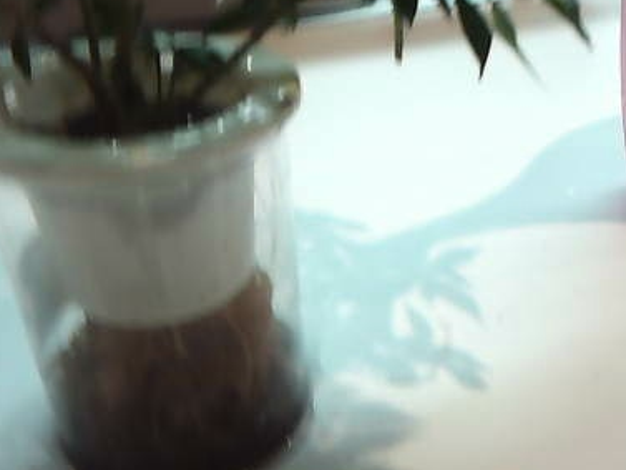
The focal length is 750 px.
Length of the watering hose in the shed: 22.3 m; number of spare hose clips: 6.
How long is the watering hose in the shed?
22.3 m
Between the spot at pixel 37,82 and the spot at pixel 354,130, how much farther out is the latter, in inches? No need to be exact. Answer in JSON.
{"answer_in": 11}
When you look at this photo, can you tell me which of the two, the spot at pixel 128,120 or the spot at pixel 452,437, is positioned farther away from the camera that took it? Answer in JSON.
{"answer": "spot at pixel 452,437"}
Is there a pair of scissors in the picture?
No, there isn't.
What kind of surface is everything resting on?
It is a pale, brightly lit surface with shadows falling across it.
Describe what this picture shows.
A blurry close-up shows a green-leaved plant in a clear container with a white inner pot and dark brown material at the bottom, casting shadows beside it.
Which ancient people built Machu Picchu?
The Inca
